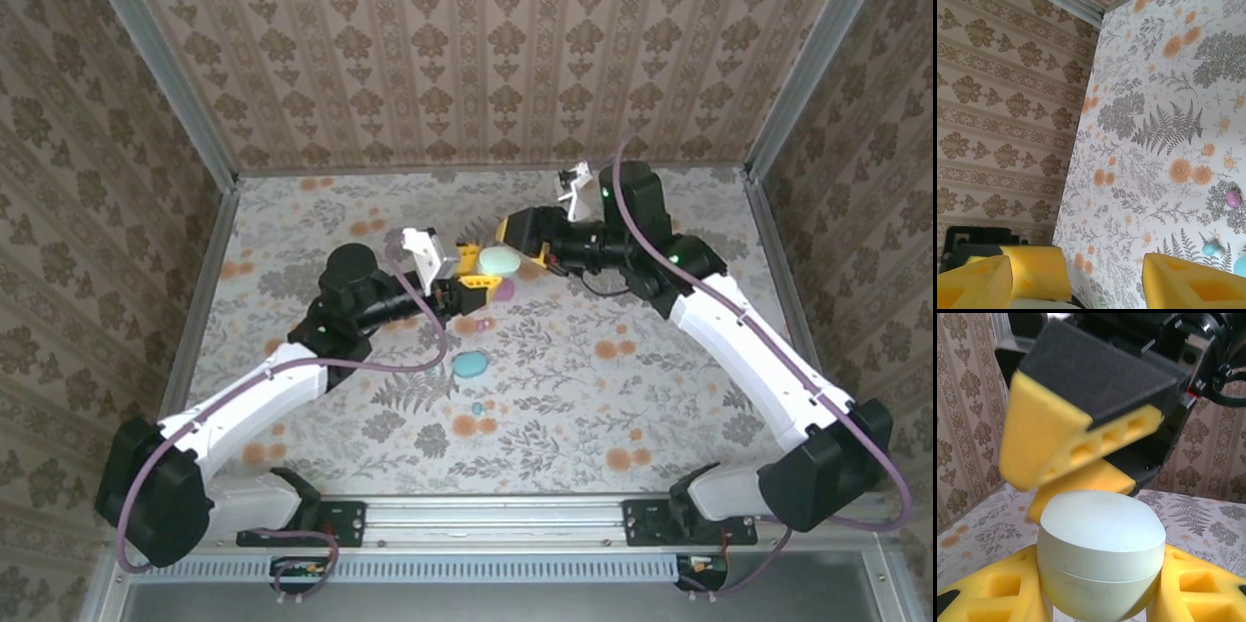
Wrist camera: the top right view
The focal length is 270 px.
Q: lateral offset of the pinkish-purple earbud at pixel (1233, 199) from the end effector's fingertips. Give it in inches. Answer: Right by 8.2 in.
Lateral offset direction of the bluish earbud at pixel (1210, 248) relative to the TCP: left or right? Answer: Right.
what's the forward distance to the bluish earbud at pixel (1210, 248) from the fingertips along the tool axis
Give it in inches. Answer: 8.3 in.
How far in front of the tool tip does the pinkish-purple earbud at pixel (1233, 199) sit along the approach axis, ignoring sideways offset? Give it in inches. Answer: 8.8 in.
